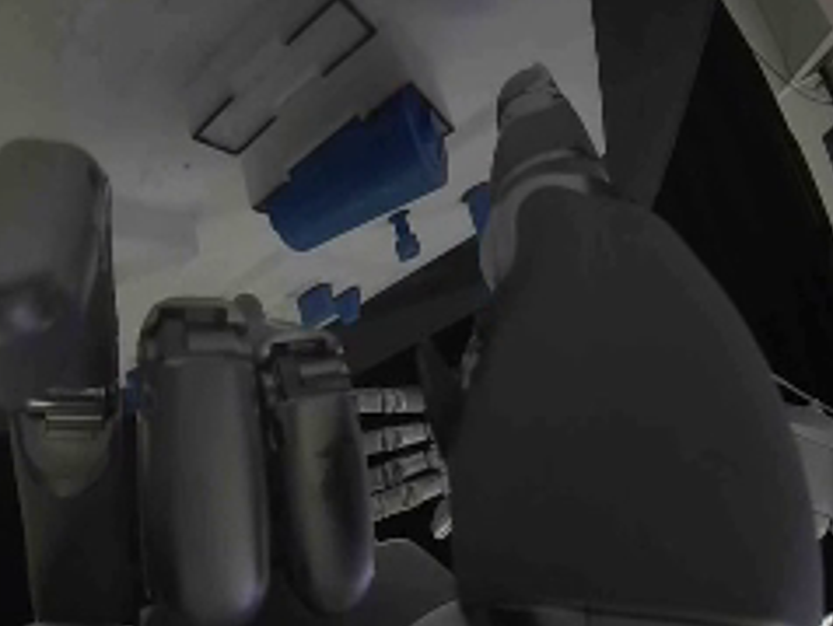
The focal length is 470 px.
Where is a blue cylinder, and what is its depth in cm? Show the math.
Pixel: (393, 155)
Edges: (281, 232), (440, 124)
Span in the image = √((440 - 281)² + (232 - 124)²) = 192 px
Actual span ≈ 5.9 cm
Distance = focal length × actual span / span in the image = 470 × 5.9 / 192 = 14.4 cm
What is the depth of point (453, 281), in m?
0.491
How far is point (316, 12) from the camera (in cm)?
10.6
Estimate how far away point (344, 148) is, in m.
0.142
